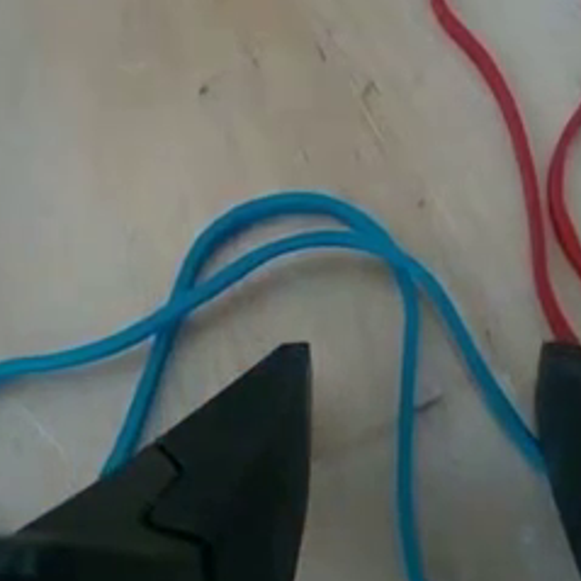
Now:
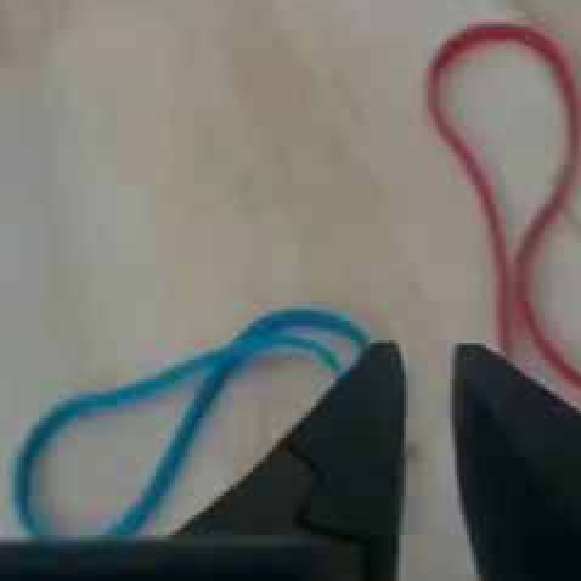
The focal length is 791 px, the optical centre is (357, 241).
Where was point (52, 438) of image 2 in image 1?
out of view
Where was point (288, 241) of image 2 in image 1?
[266, 157]
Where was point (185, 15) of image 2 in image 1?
out of view
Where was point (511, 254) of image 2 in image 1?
[540, 167]
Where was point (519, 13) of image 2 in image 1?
out of view
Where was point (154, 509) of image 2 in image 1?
hidden
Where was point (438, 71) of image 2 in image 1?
out of view
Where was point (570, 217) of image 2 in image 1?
out of view
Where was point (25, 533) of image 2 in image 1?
out of view
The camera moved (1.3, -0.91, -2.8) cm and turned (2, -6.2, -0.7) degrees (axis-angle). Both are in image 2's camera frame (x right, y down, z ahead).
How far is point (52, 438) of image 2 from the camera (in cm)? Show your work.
In image 1: out of view, so can't triangulate
Depth ≈ 14.6 cm
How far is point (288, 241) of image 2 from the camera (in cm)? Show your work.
In image 1: (266, 157)
Lens distortion: small
Corrected for the turn = (266, 157) rotated by (-2, 6.2, 0.7) degrees = (353, 185)
Disparity in x = 353 − 288 = 65 px
Pixels from centre = 353 − 357 = -4 px
Depth = (focal length × move right − pixels from centre × move ahead) ÷ disparity = (791 × 1.3 − (-4) × (-2.8)) ÷ 65 = (1028.3 − 11.2) ÷ 65 = 1017.1 ÷ 65 = 15.6 cm
